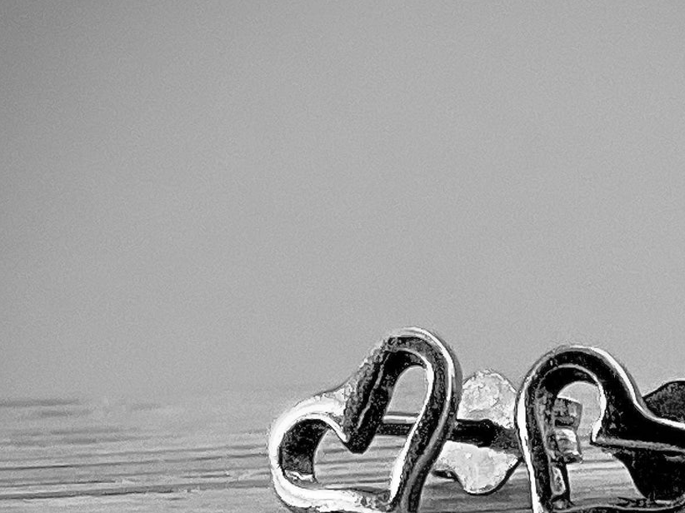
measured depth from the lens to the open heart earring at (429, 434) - 0.101 meters
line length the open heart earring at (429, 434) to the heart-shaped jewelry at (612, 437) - 0.007 meters
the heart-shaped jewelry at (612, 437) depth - 0.101 meters
